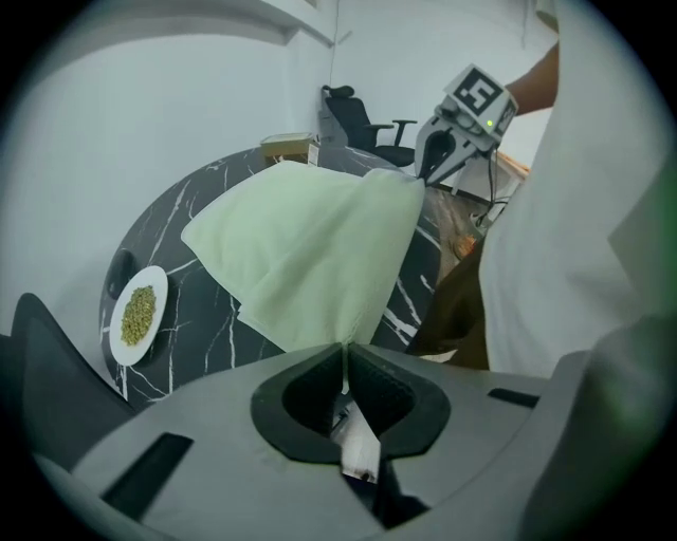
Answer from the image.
**Estimate the distance from the camera to the spot at (459, 240). Use millimetres.**
Maybe 1118 millimeters.

**Say the depth of the spot at (449, 299). Use millimetres.**
I'd say 247 millimeters.

**Does the spot at (323, 219) sit beyond the 500 millimeters mark from the camera? True or false?**
false

**The spot at (416, 390) — depth? Use millimetres.**
51 millimeters.

**distance camera the spot at (425, 306)
Use millimetres.**
Approximately 167 millimeters.

